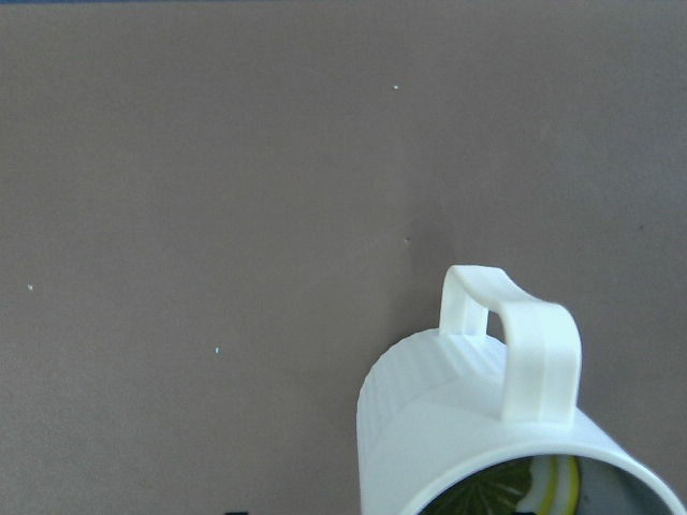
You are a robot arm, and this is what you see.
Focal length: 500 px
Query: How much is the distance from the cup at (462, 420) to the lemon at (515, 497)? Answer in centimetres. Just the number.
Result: 5.5
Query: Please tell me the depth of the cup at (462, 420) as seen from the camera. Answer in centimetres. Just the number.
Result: 13.8
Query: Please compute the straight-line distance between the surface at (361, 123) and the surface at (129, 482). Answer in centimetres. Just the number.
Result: 18.3
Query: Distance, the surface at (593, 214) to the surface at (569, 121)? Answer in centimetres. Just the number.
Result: 3.9
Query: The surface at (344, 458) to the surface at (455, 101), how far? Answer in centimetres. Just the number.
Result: 15.7
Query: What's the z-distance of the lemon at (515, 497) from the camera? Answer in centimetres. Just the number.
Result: 17.0
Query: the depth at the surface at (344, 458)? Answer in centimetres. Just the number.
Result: 21.9
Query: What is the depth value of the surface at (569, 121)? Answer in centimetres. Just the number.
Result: 19.8
